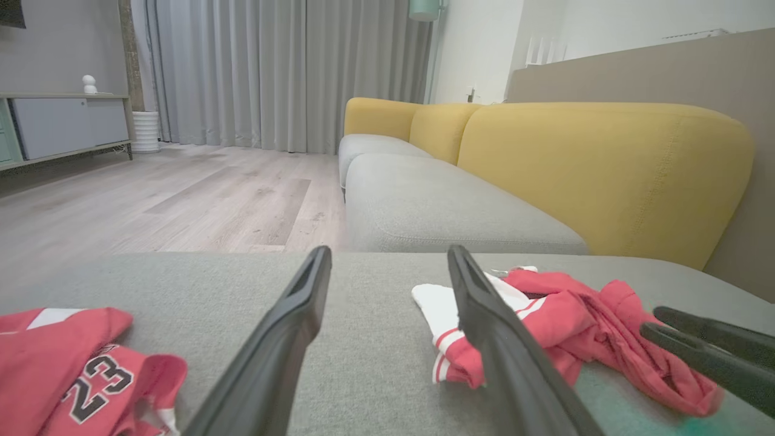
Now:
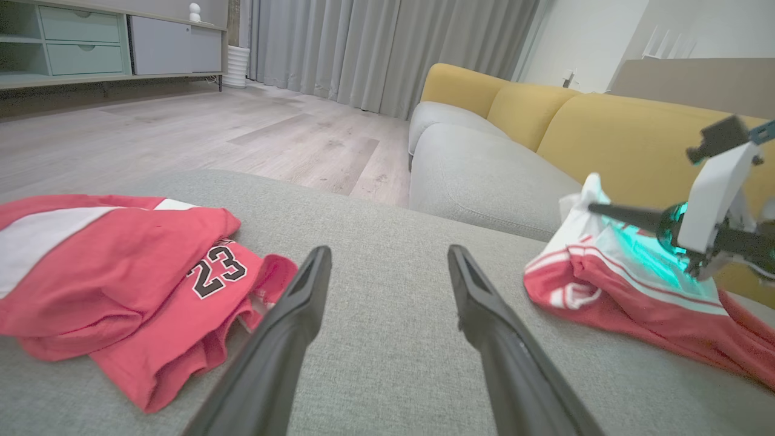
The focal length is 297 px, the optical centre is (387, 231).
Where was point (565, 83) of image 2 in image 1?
[469, 98]
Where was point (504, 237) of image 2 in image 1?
[426, 259]
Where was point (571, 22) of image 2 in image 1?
[462, 45]
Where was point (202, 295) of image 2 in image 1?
[81, 419]
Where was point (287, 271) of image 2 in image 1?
[177, 367]
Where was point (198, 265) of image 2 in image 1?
[75, 385]
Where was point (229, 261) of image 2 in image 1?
[111, 371]
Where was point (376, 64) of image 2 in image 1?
[294, 106]
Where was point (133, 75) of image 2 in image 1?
[25, 161]
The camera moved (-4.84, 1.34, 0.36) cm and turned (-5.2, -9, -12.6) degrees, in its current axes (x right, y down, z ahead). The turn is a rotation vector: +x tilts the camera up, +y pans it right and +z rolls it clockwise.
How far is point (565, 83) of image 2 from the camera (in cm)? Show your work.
Same point in image 1: (469, 98)
Lens distortion: small
With the camera's turn undone = (469, 98) rotated by (5.2, 9, 12.6) degrees = (561, 83)
Parallax in x = 561 - 565 = -4 px, too small to triangulate
Depth by eye ≈ 202.2 cm
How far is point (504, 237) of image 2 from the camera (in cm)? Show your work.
Same point in image 1: (426, 259)
Lens distortion: small
With the camera's turn undone = (426, 259) rotated by (5.2, 9, 12.6) degrees = (470, 246)
Parallax in x = 470 - 504 = -34 px
Pixels from centre = 470 - 387 = 83 px
Depth = (focal length × move right - pixels from centre × move ahead) / parallax = (297 × (-4.84) - 83 × 0.36) / (-34) = (-1437.48 - 29.88) / (-34) = -1467.36 / (-34) = 43.2 cm
